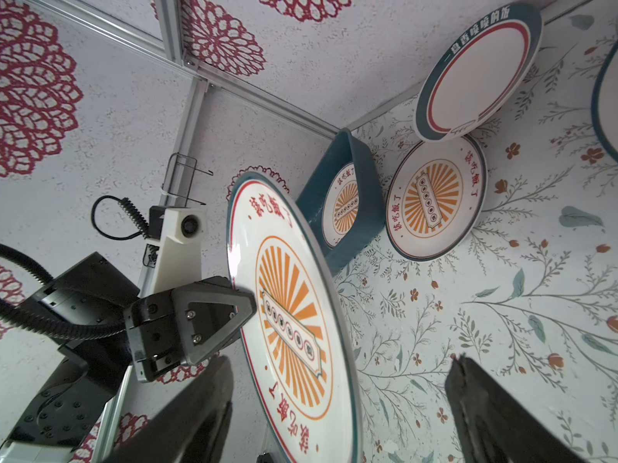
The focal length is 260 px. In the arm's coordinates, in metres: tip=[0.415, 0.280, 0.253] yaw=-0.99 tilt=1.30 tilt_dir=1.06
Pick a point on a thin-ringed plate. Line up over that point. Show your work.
Thin-ringed plate: pixel (438, 184)
Where the gripper would land: (602, 382)
Error right in the image ≈ -0.084 m
Error up in the image ≈ 0.237 m
Image right, in the arm's axes = (cos(yaw), sin(yaw)) = (cos(-0.99), sin(-0.99)) = (0.549, -0.836)
Image up, in the arm's axes = (-sin(yaw), cos(yaw)) = (0.836, 0.549)
Move = error right * image right + error up * image up = -0.084 * (0.549, -0.836) + 0.237 * (0.836, 0.549) = (0.152, 0.200) m
New position = tip + move = (0.415, 0.280) + (0.152, 0.200) = (0.567, 0.480) m
Length of the move = sqrt(0.152^2 + 0.200^2) = 0.251 m
Lined up before the move (within 0.02 m)? 0.251 >= 0.02, so no
